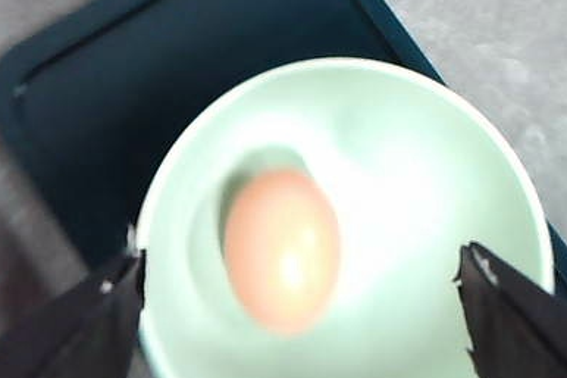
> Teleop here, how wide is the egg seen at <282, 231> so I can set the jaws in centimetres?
4.6 cm
